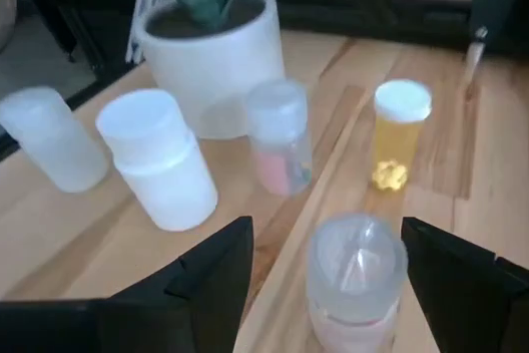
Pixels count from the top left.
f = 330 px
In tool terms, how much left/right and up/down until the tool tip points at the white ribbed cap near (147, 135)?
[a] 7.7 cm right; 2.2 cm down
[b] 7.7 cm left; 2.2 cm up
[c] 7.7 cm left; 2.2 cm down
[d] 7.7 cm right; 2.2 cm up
[b]
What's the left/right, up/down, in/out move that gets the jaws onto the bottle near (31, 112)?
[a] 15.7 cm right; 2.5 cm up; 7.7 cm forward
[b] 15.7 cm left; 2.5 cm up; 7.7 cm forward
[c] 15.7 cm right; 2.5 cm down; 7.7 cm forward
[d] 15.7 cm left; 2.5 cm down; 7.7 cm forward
[b]
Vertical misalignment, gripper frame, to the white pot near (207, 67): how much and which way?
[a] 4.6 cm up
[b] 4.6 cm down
[a]
